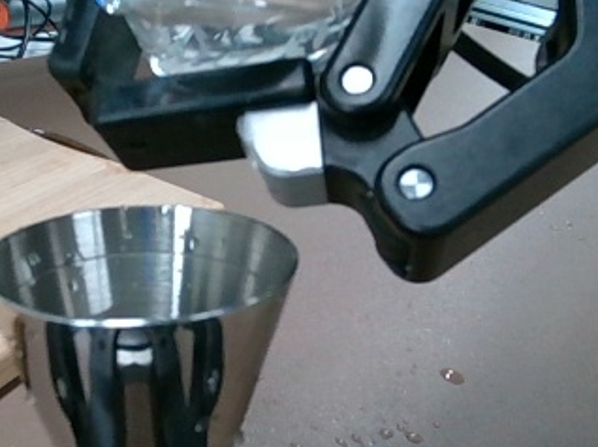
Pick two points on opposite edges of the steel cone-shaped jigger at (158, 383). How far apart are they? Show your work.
Physical size ≈ 3.4 cm
Edges: (49, 432), (271, 334)
Apparent size = √((271 - 49)² + (432 - 334)²) = 243 px
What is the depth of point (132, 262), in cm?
12.2
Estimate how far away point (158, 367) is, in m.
0.089
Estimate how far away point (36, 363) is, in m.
0.094
